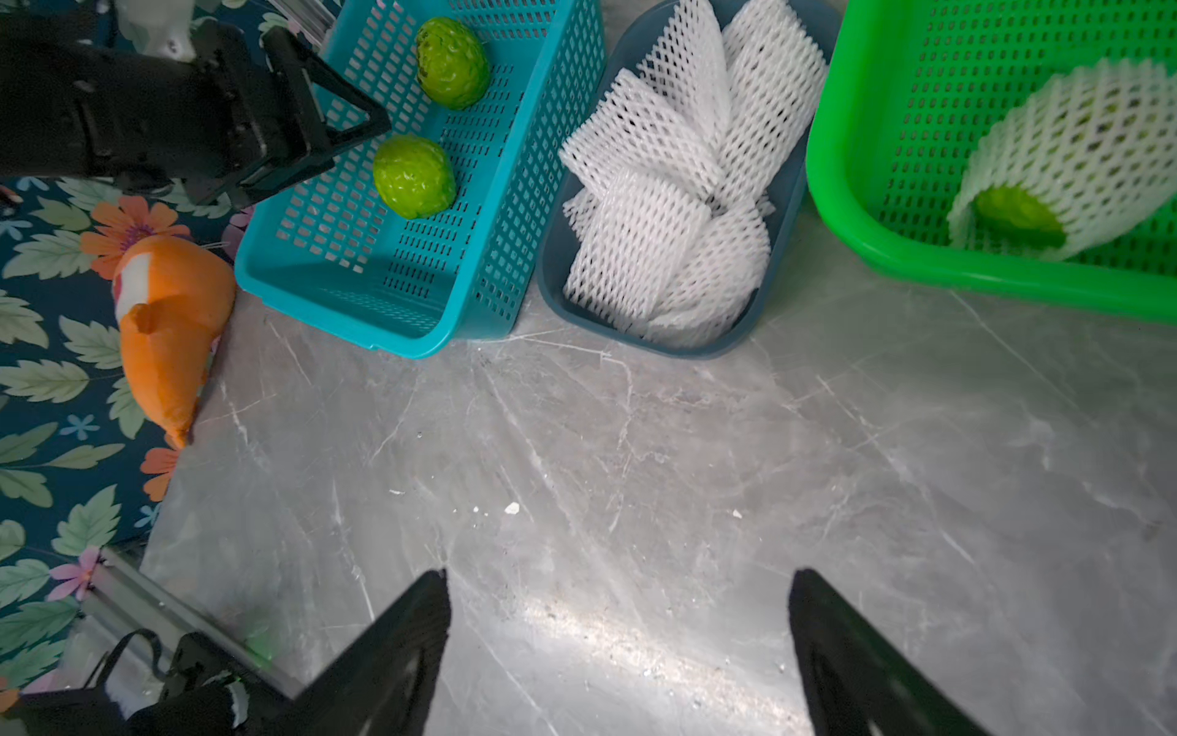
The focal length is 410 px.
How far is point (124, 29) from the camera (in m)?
0.481
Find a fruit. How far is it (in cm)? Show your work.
Pixel: (451, 54)
Edge pixels: (418, 64), (488, 62)
Apparent size = √((488 − 418)² + (64 − 62)²) = 70 px
Real size ≈ 6.7 cm
Distance = focal length × real size / apparent size = 410 × 6.7 / 70 = 39.2 cm
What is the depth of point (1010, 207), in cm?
21.1
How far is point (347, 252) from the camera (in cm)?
43.0
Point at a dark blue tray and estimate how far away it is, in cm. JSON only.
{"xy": [651, 26], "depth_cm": 31.0}
